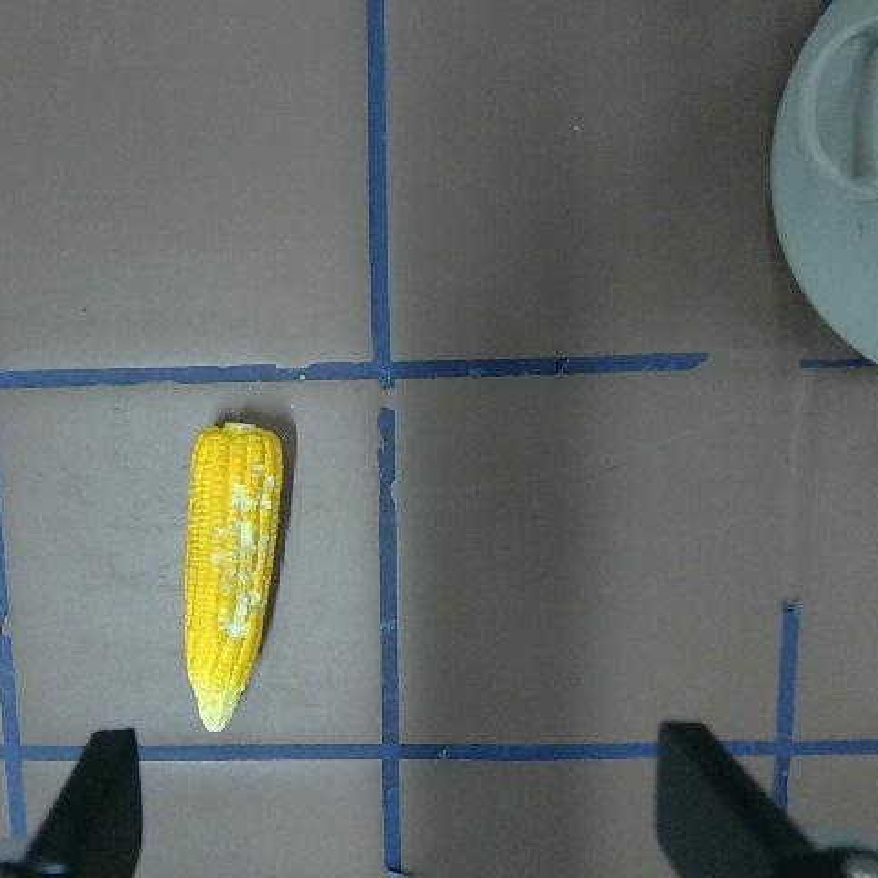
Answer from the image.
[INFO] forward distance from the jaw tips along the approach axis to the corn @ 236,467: 30.0 centimetres
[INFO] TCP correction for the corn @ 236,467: Left 6.2 centimetres, up 1.0 centimetres
